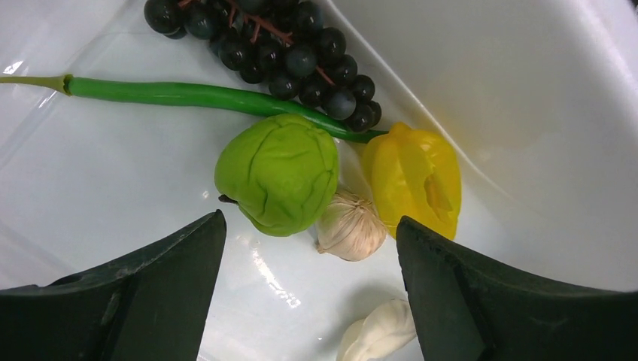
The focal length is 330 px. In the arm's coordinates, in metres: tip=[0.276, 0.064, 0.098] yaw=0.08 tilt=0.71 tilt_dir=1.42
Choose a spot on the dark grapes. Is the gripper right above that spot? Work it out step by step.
Dark grapes: at (286, 45)
Spot straight below the gripper: (302, 213)
Gap right in the image ≈ -0.004 m
Gap up in the image ≈ 0.089 m
Image right, in the arm's axes = (cos(yaw), sin(yaw)) = (cos(0.08), sin(0.08)) = (0.997, 0.080)
Image up, in the arm's axes = (-sin(yaw), cos(yaw)) = (-0.080, 0.997)
Move = gap right × image right + gap up × image up = -0.004 × (0.997, 0.080) + 0.089 × (-0.080, 0.997) = (-0.011, 0.088) m
Target = tip + move = (0.276, 0.064) + (-0.011, 0.088) = (0.265, 0.152) m
Length of the move = √((-0.011)² + 0.088²) = 0.089 m
Lined up (within 0.02 m)? 0.089 ≥ 0.02, so no
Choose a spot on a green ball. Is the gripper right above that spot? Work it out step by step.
Green ball: at (278, 174)
Spot straight below the gripper: (302, 213)
Gap right in the image ≈ -0.012 m
Gap up in the image ≈ 0.021 m
Image right, in the arm's axes = (cos(yaw), sin(yaw)) = (cos(0.08), sin(0.08)) = (0.997, 0.080)
Image up, in the arm's axes = (-sin(yaw), cos(yaw)) = (-0.080, 0.997)
Move = gap right × image right + gap up × image up = -0.012 × (0.997, 0.080) + 0.021 × (-0.080, 0.997) = (-0.014, 0.020) m
Target = tip + move = (0.276, 0.064) + (-0.014, 0.020) = (0.262, 0.084) m
Length of the move = √((-0.014)² + 0.020²) = 0.024 m
Lined up (within 0.02 m)? 0.024 ≥ 0.02, so no
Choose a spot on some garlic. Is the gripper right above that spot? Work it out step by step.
Garlic: at (350, 227)
Spot straight below the gripper: (302, 213)
Gap right in the image ≈ 0.032 m
Gap up in the image ≈ -0.016 m
Image right, in the arm's axes = (cos(yaw), sin(yaw)) = (cos(0.08), sin(0.08)) = (0.997, 0.080)
Image up, in the arm's axes = (-sin(yaw), cos(yaw)) = (-0.080, 0.997)
Move = gap right × image right + gap up × image up = 0.032 × (0.997, 0.080) + (-0.016) × (-0.080, 0.997) = (0.033, -0.013) m
Target = tip + move = (0.276, 0.064) + (0.033, -0.013) = (0.309, 0.051) m
Length of the move = √(0.033² + (-0.013)²) = 0.035 m
Lined up (within 0.02 m)? 0.035 ≥ 0.02, so no
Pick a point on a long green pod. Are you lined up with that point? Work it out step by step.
Long green pod: at (188, 93)
Spot straight below the gripper: (302, 213)
Gap right in the image ≈ -0.060 m
Gap up in the image ≈ 0.063 m
Image right, in the arm's axes = (cos(yaw), sin(yaw)) = (cos(0.08), sin(0.08)) = (0.997, 0.080)
Image up, in the arm's axes = (-sin(yaw), cos(yaw)) = (-0.080, 0.997)
Move = gap right × image right + gap up × image up = -0.060 × (0.997, 0.080) + 0.063 × (-0.080, 0.997) = (-0.065, 0.058) m
Target = tip + move = (0.276, 0.064) + (-0.065, 0.058) = (0.211, 0.122) m
Length of the move = √((-0.065)² + 0.058²) = 0.087 m
Lined up (within 0.02 m)? 0.087 ≥ 0.02, so no
